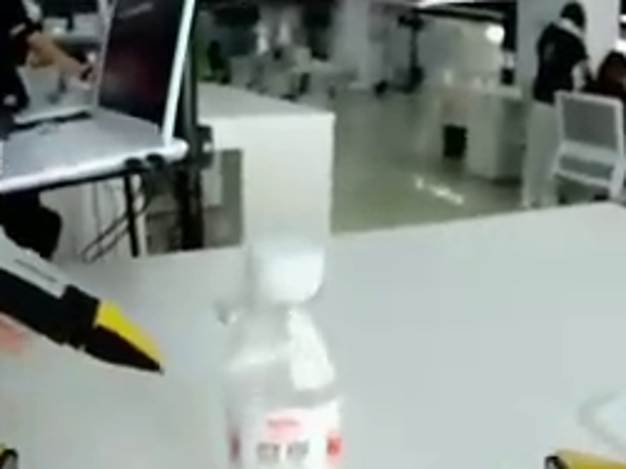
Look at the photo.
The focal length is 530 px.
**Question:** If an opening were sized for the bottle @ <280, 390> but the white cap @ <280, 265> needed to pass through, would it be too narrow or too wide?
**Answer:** too wide

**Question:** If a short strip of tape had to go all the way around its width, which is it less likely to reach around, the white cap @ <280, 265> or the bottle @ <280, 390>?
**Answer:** the bottle

